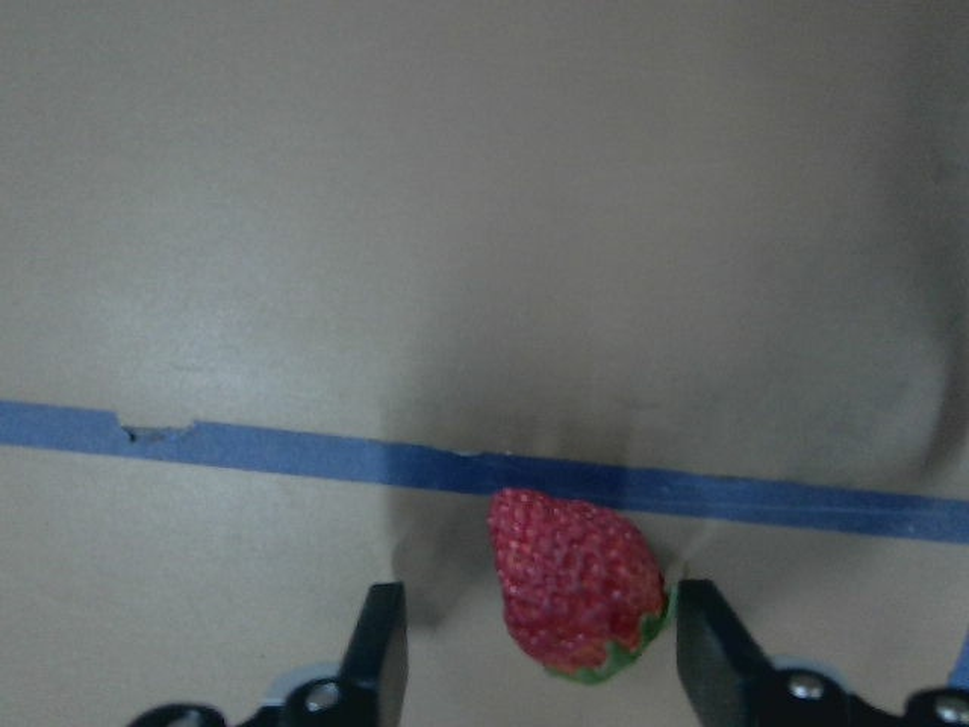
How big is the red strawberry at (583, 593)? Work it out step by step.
Actual size ≈ 3.3 cm
Edge pixels: (567, 500), (599, 681)
Size in the image = √((599 − 567)² + (681 − 500)²) = 184 px
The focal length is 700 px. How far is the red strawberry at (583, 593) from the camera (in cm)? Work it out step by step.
Depth = focal length × actual size ÷ size in the image = 700 × 3.3 ÷ 184 = 12.6 cm
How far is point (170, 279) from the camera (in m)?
0.137
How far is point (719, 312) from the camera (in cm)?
13.5
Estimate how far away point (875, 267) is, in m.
0.132
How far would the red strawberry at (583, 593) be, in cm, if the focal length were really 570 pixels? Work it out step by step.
Depth = focal length × actual size ÷ size in the image = 570 × 3.3 ÷ 184 = 10.2 cm
